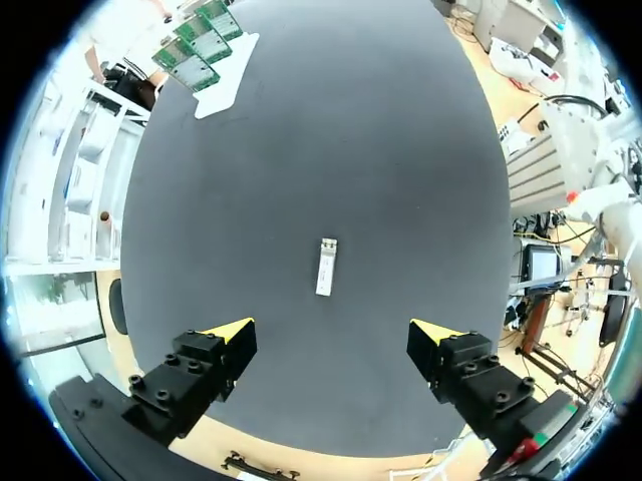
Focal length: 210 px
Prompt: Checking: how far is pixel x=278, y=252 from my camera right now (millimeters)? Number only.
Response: 225

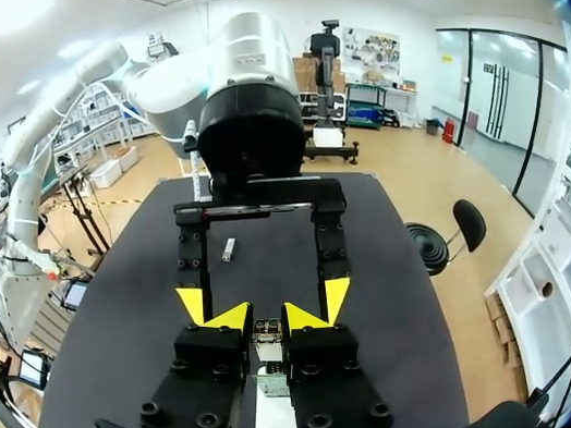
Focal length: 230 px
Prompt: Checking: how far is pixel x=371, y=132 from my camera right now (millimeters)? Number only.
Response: 3259

